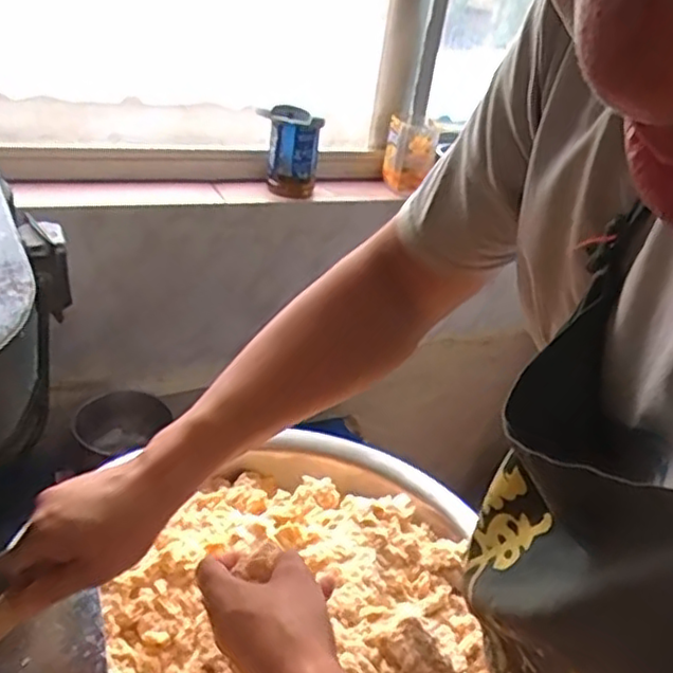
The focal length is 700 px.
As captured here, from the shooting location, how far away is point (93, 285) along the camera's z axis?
1.15 m

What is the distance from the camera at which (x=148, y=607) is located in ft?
1.91

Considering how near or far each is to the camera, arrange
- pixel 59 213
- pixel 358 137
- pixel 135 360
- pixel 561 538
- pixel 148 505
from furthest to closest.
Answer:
pixel 358 137 → pixel 135 360 → pixel 59 213 → pixel 148 505 → pixel 561 538

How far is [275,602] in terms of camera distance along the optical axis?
0.43m

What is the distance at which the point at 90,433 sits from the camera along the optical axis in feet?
3.86

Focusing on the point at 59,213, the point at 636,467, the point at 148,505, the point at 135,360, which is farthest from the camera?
the point at 135,360

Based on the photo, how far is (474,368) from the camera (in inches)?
55.66

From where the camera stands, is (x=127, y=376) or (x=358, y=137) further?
(x=358, y=137)

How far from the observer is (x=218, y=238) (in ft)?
3.62

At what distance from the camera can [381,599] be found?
608mm

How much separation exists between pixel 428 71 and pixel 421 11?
104 millimetres

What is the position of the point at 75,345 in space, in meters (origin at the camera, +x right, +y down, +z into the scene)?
(-0.431, 0.015, 1.163)

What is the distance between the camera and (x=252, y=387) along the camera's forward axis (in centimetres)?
49.6

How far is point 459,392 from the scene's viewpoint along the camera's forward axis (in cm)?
141.3

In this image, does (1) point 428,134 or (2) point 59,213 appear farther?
(1) point 428,134

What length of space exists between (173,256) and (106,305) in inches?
7.14

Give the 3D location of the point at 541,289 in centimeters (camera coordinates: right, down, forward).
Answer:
(11.4, -2.6, 39.2)

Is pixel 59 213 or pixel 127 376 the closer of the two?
pixel 59 213

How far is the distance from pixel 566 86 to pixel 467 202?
0.11 meters

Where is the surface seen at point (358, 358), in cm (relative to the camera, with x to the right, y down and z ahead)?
(1.5, 1.5, 50.0)

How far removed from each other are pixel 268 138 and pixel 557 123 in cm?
92.6

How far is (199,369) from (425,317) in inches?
31.31

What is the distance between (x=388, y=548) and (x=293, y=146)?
2.357 ft
